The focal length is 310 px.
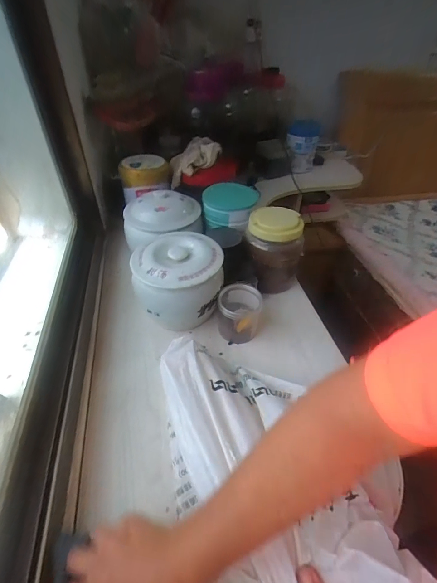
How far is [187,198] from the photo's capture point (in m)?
0.743

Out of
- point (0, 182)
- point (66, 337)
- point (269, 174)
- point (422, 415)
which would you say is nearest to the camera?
point (422, 415)

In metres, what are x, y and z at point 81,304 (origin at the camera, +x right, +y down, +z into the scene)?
(-0.263, 0.025, 0.605)

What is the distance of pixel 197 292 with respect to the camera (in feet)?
1.832

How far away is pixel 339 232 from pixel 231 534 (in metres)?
1.278

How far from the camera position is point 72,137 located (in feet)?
2.191

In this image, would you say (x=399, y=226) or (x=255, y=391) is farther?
(x=399, y=226)

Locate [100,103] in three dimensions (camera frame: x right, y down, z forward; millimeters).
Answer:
(-274, -437, 731)

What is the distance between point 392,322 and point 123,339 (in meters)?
0.920

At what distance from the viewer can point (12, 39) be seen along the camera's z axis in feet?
1.686

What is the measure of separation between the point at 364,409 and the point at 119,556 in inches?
10.91

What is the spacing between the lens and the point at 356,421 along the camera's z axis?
0.261m

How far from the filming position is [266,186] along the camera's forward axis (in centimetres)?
112.4

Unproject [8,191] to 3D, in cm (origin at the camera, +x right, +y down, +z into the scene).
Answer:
(-48.5, -23.2, 72.7)

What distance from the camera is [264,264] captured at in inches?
26.56

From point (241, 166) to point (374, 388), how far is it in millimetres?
1086

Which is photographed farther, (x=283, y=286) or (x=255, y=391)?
(x=283, y=286)

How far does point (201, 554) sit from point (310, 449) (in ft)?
0.458

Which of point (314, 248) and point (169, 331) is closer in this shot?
point (169, 331)

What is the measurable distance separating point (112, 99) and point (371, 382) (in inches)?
31.85

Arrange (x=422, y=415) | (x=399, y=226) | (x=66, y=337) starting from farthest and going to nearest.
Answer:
1. (x=399, y=226)
2. (x=66, y=337)
3. (x=422, y=415)

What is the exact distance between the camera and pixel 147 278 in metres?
0.556

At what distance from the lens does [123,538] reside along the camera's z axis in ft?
1.059
